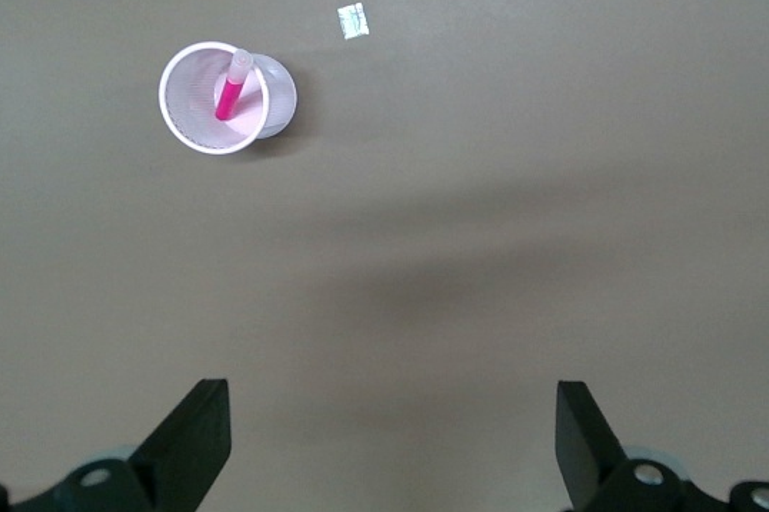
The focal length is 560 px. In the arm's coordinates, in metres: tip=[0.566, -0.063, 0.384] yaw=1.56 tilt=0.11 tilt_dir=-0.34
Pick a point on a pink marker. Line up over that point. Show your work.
Pink marker: pixel (243, 60)
Where the gripper would land: (433, 168)
Error right in the picture ~ -0.143 m
Error up in the picture ~ 0.105 m
Picture right, in the arm's axes = (cos(yaw), sin(yaw)) = (cos(1.56), sin(1.56)) = (0.011, 1.000)
Picture up, in the arm's axes = (-sin(yaw), cos(yaw)) = (-1.000, 0.011)
Move = error right * picture right + error up * picture up = -0.143 * (0.011, 1.000) + 0.105 * (-1.000, 0.011) = (-0.107, -0.142) m
Goal = tip + move = (0.566, -0.063) + (-0.107, -0.142) = (0.459, -0.205) m
Length of the move = sqrt((-0.107)**2 + (-0.142)**2) = 0.178 m
Lined up before moving (within 0.02 m)? 0.178 >= 0.02, so no
